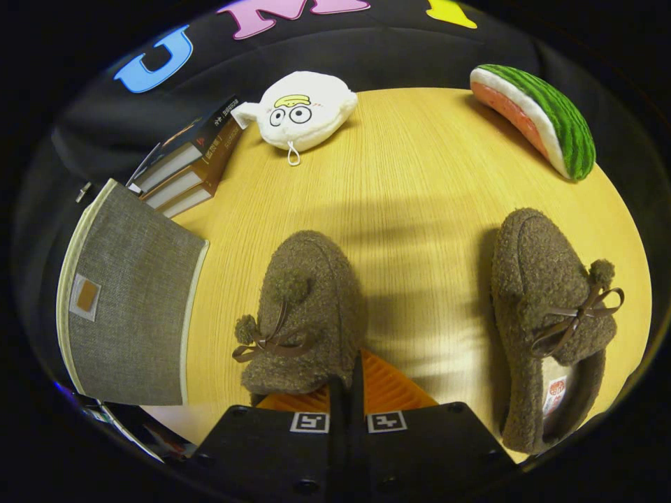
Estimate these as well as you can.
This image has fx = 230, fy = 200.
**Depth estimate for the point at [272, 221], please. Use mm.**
276 mm.

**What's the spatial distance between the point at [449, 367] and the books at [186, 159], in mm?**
428 mm.

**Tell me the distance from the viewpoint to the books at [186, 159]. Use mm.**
264 mm.

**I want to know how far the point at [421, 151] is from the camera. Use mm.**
262 mm.

